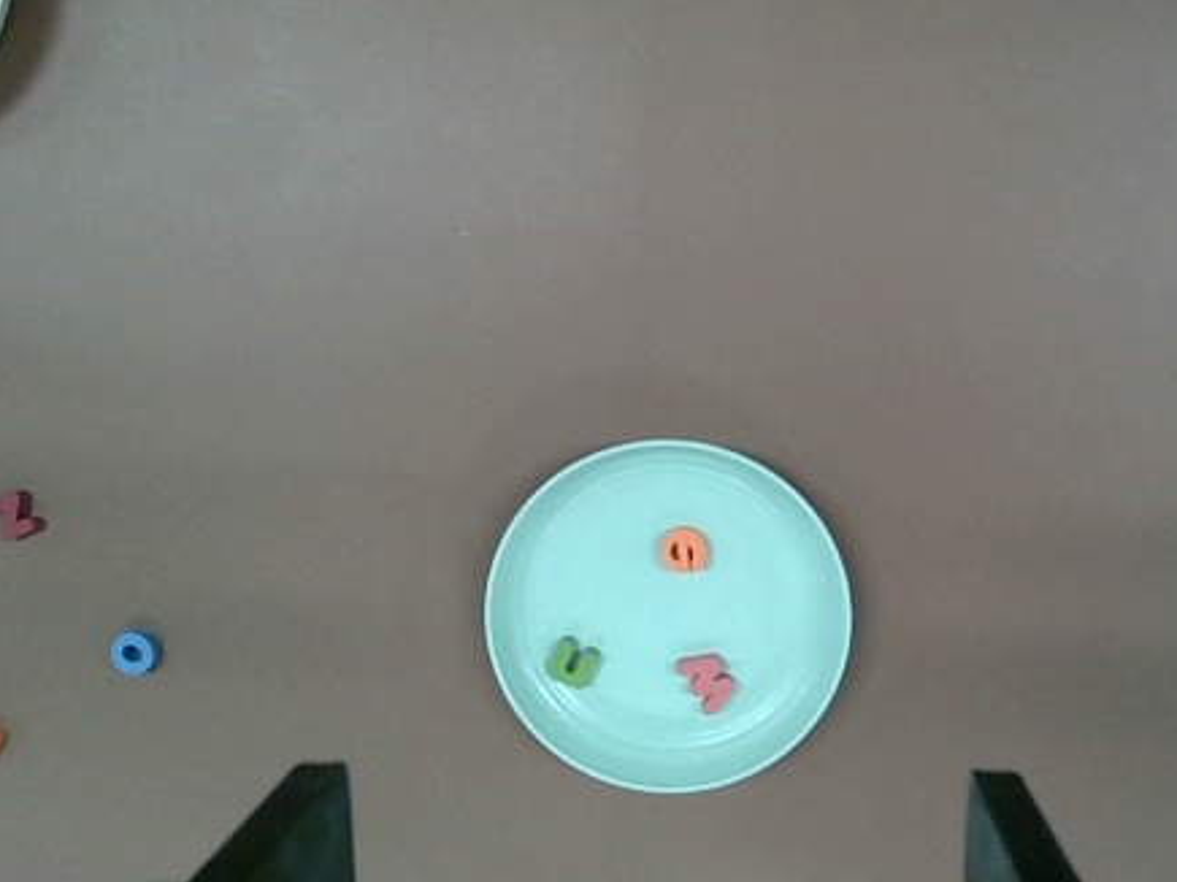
Tell me the width of the round blue plate in the real world. In cm, please. Leave out the unit. -> 19.8
Quick one: depth of the round blue plate? In cm, please. Leave out the unit. -> 58.8
